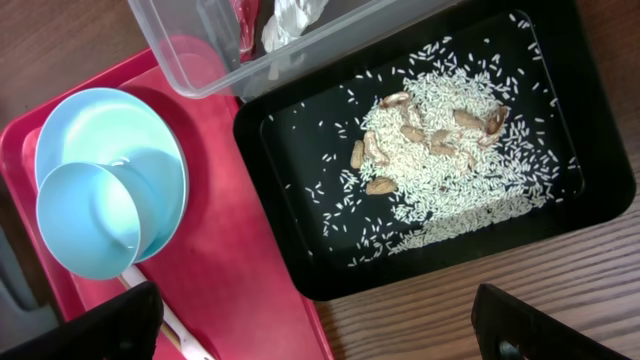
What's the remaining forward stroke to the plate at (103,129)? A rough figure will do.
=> 0.26m
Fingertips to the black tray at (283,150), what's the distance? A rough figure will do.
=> 0.23m
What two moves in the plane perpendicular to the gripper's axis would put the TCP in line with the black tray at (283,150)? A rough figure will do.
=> Left by 0.03m, down by 0.03m
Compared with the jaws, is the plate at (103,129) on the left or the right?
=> Left
